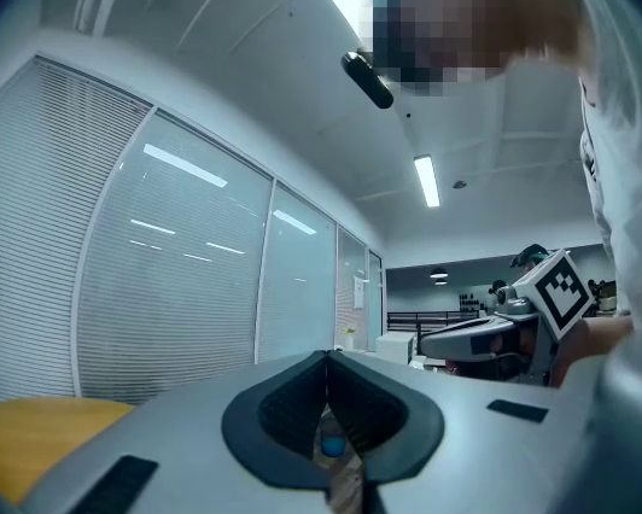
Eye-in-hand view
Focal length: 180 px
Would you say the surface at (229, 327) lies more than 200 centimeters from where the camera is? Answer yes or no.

No

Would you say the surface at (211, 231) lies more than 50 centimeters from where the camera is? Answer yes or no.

Yes

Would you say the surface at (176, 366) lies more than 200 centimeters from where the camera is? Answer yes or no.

No

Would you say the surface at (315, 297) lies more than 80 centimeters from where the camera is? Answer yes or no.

Yes

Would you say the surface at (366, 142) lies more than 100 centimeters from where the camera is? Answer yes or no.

Yes

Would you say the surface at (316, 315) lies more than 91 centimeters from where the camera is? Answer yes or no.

Yes

